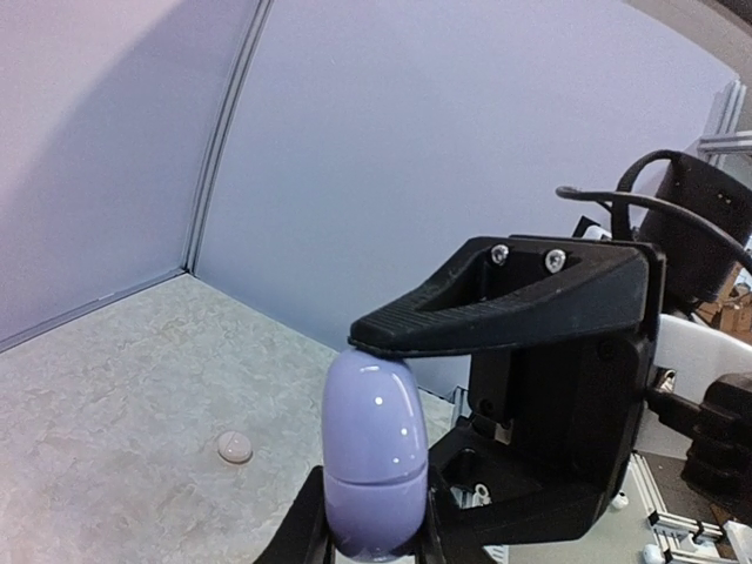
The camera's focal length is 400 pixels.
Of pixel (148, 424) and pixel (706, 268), pixel (148, 424) is lower.
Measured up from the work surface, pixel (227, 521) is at 0.0 inches.
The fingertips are 14.9 inches off the work surface.
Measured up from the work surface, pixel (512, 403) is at 15.0 inches.
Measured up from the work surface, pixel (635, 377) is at 16.6 inches.
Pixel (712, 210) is 19.2 inches above the work surface.
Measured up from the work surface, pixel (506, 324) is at 16.8 inches.
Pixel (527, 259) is 17.1 inches above the work surface.
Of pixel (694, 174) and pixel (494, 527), pixel (494, 527) is lower.
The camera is 17.9 inches above the work surface.
